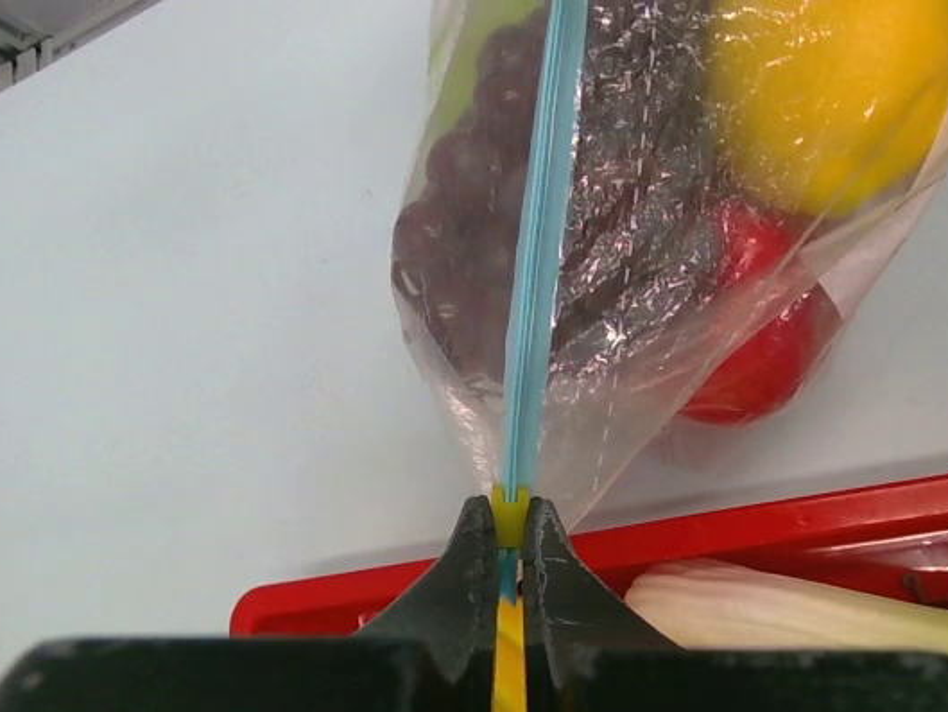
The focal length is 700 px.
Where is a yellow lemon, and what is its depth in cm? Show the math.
Position in the image: (832, 90)
Edges: (715, 107), (947, 107)
Apparent size = 947 − 715 = 232 px
Physical size ≈ 5.9 cm
Distance from the camera = focal length × physical size / apparent size = 700 × 5.9 / 232 = 17.8 cm
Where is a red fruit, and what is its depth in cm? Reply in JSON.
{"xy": [764, 372], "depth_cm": 22.2}
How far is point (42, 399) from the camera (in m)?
0.50
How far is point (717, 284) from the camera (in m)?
0.19
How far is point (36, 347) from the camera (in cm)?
50.7
